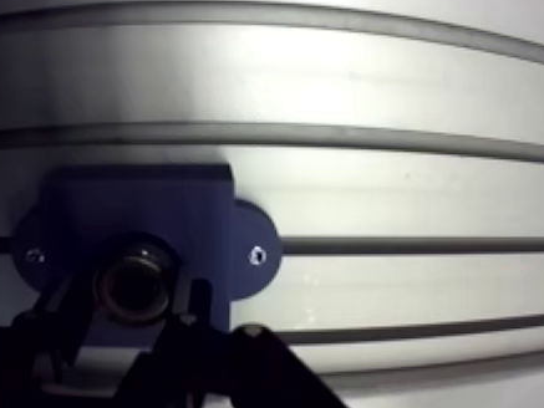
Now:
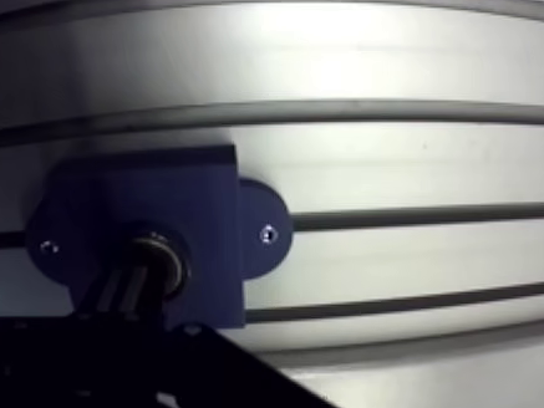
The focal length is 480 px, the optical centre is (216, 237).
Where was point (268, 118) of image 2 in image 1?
[256, 140]
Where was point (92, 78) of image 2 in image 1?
[87, 88]
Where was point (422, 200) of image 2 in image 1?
[402, 230]
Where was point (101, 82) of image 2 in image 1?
[95, 92]
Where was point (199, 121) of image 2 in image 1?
[193, 138]
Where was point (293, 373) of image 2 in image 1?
hidden
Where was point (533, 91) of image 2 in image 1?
[513, 127]
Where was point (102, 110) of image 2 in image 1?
[94, 120]
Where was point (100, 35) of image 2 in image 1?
[98, 45]
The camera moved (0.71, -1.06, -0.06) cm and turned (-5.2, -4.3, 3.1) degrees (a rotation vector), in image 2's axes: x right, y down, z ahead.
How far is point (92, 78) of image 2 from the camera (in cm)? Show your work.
In image 1: (87, 88)
Lens distortion: too large to triangulate
Depth ≈ 17.9 cm
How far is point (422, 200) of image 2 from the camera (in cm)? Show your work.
In image 1: (402, 230)
Lens distortion: too large to triangulate
Depth ≈ 20.3 cm
